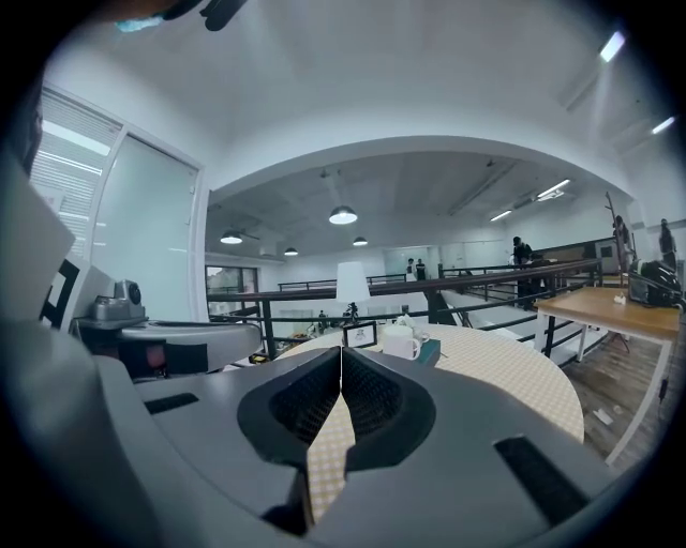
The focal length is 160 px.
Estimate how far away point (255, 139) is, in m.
1.35
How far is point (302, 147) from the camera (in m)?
1.19
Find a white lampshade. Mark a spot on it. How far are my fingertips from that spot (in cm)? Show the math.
Where the fingertips would meet: pixel (332, 347), depth: about 10.7 cm
White lampshade: pixel (351, 283), depth: about 67.5 cm
Ahead = object depth - fingertip depth = 67.5 - 10.7 = 56.8 cm
Right of the fingertips: about 4.1 cm
Down from the fingertips: about -0.4 cm
Distance = sqrt(ahead^2 + right^2 + down^2) = sqrt(56.8^2 + 4.1^2 + (-0.4)^2) = 56.9 cm
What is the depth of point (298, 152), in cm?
119.6
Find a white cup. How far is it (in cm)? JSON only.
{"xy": [399, 341], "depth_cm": 39.8}
